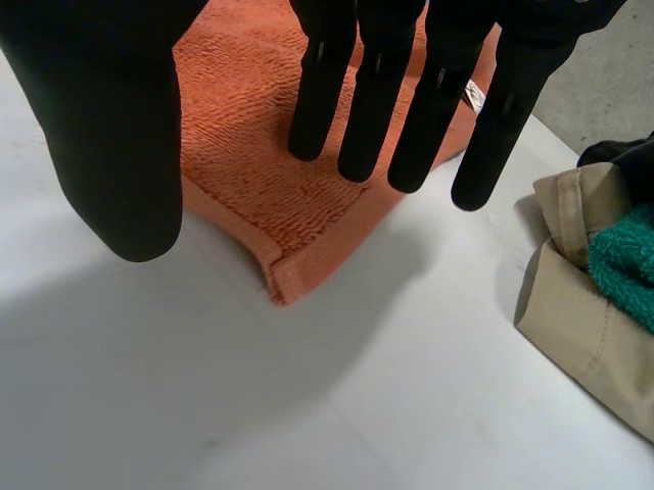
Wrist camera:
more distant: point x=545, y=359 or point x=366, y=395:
Point x=545, y=359
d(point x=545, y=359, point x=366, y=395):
0.098 meters
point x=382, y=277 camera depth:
0.170 meters
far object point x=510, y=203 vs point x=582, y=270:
Point x=510, y=203
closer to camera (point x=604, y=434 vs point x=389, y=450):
Point x=389, y=450
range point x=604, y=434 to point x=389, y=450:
0.111 meters
